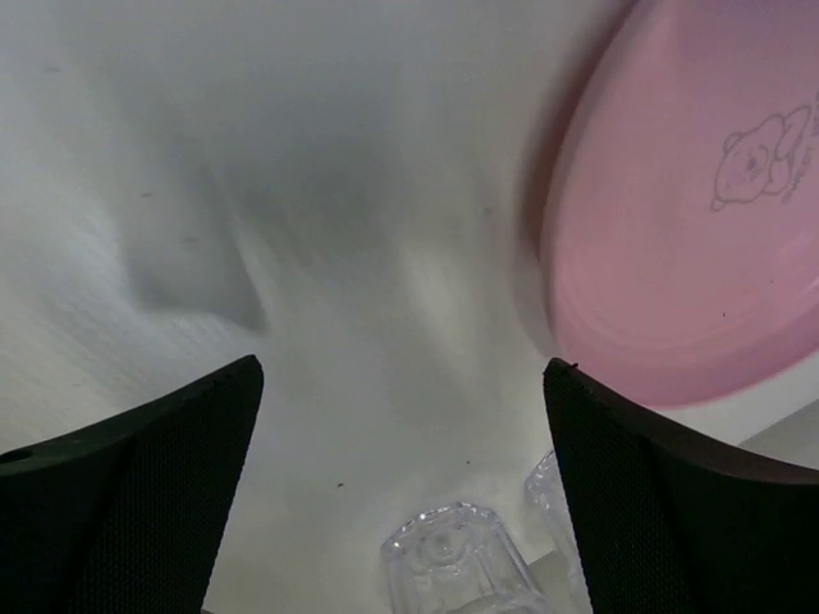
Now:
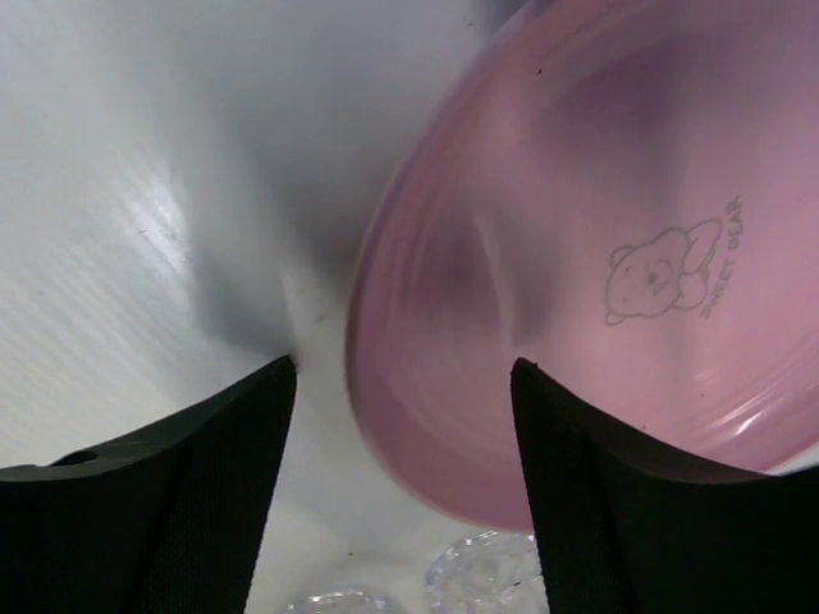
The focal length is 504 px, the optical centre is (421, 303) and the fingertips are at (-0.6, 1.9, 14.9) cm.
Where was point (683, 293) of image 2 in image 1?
[773, 179]
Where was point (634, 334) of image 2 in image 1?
[732, 218]
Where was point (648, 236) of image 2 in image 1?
[754, 123]
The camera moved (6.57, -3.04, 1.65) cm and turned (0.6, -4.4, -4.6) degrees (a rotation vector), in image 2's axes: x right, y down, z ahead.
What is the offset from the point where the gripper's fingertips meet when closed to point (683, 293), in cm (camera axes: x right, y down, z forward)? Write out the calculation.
In image 1: (773, 179)
Lens distortion: small
Corrected for the turn = (773, 179) rotated by (-0.6, 4.4, 4.6) degrees = (842, 209)
Parallax in x = 842 - 683 = 159 px
Pixels from centre = 842 - 421 = 421 px
Depth = (focal length * move right - pixels from centre * move ahead) / parallax = (504 * 6.57 - 421 * 1.65) / 159 = (3311.28 - 694.65) / 159 = 2616.63 / 159 = 16.5 cm
Right of the camera = (x - centre x) * depth / focal length = (683 - 421) * 16.5 / 504 = 8.6 cm
Down from the camera = (y - centre y) * depth / focal length = (293 - 303) * 16.5 / 504 = -0.3 cm
Offset = (right, down, depth) - fingertips = (8.6, -0.3, 16.5) - (-0.6, 1.9, 14.9) = (9.2, -2.2, 1.6) cm
Between the fingers? no
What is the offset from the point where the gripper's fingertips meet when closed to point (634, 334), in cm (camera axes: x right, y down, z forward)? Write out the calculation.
In image 1: (732, 218)
Lens distortion: small
Corrected for the turn = (732, 218) rotated by (-0.6, 4.4, 4.6) degrees = (794, 247)
Parallax in x = 794 - 634 = 160 px
Pixels from centre = 794 - 421 = 373 px
Depth = (focal length * move right - pixels from centre * move ahead) / parallax = (504 * 6.57 - 373 * 1.65) / 160 = (3311.28 - 615.45) / 160 = 2695.83 / 160 = 16.8 cm
Right of the camera = (x - centre x) * depth / focal length = (634 - 421) * 16.8 / 504 = 7.1 cm
Down from the camera = (y - centre y) * depth / focal length = (334 - 303) * 16.8 / 504 = 1.0 cm
Offset = (right, down, depth) - fingertips = (7.1, 1.0, 16.8) - (-0.6, 1.9, 14.9) = (7.7, -0.9, 1.9) cm
Between the fingers? no
